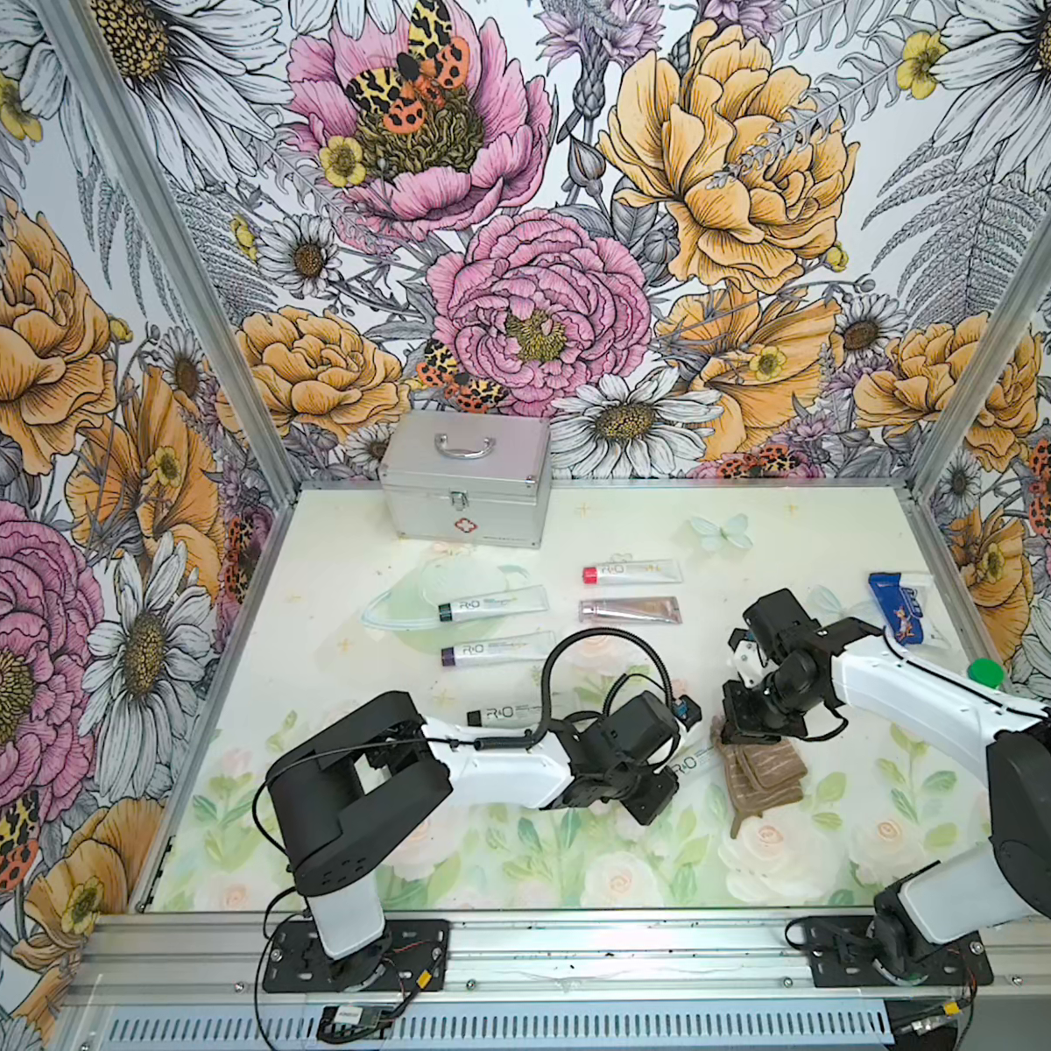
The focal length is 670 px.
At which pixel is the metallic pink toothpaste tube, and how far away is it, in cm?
(658, 609), 105.6 cm
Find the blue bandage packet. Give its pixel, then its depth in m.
(901, 605), 1.027 m
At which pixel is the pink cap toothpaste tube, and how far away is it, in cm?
(643, 572), 109.2 cm
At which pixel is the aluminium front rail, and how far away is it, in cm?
(519, 980), 74.4 cm
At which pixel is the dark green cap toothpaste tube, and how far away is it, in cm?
(511, 601), 105.7 cm
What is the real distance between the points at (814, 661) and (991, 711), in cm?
17.5
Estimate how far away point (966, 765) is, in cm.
51.7
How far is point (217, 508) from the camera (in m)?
1.049
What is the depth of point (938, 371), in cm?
109.6
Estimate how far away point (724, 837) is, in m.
0.838
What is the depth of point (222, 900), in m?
0.796
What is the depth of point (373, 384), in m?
1.107
